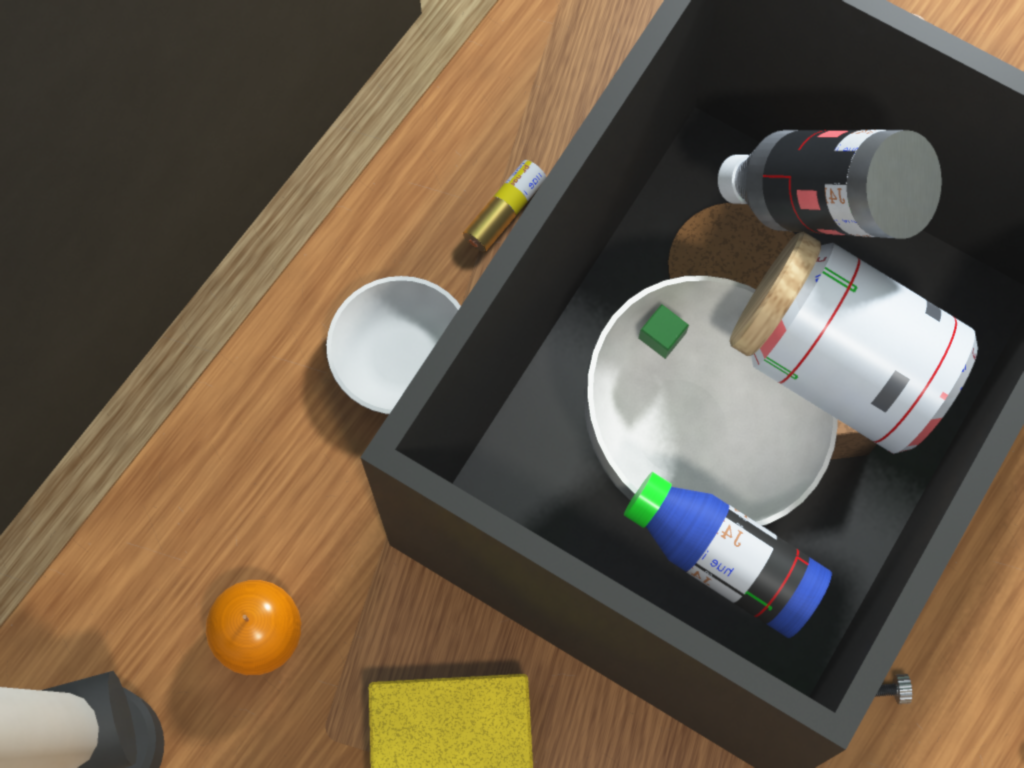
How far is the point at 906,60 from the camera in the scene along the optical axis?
1.044 m

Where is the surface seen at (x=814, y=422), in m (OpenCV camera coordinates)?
(0.188, 0.024, 1.072)

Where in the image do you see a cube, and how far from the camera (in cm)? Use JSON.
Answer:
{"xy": [663, 331], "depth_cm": 105.5}

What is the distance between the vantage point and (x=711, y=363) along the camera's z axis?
110.6cm

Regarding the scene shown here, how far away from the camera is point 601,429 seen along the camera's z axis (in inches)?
41.85

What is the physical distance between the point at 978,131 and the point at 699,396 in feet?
0.781

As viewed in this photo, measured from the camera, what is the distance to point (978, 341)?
1.190 m

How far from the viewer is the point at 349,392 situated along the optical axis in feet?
3.789

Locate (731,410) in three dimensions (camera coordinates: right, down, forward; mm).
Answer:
(141, 17, 1105)

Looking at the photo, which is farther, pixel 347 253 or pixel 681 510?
pixel 347 253

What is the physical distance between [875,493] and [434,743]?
0.339 meters

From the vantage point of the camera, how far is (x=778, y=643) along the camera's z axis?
1.127 metres

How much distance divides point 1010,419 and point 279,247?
3.660 ft

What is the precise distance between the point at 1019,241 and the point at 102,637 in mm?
663

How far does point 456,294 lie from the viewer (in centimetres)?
120.7

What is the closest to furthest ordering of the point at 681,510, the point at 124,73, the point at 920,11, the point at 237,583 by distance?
the point at 681,510, the point at 237,583, the point at 920,11, the point at 124,73

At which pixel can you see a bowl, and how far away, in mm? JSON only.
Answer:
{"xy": [386, 337], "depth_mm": 1192}

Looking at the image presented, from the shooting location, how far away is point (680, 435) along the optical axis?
1.092 metres

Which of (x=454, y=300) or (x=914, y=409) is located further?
(x=454, y=300)
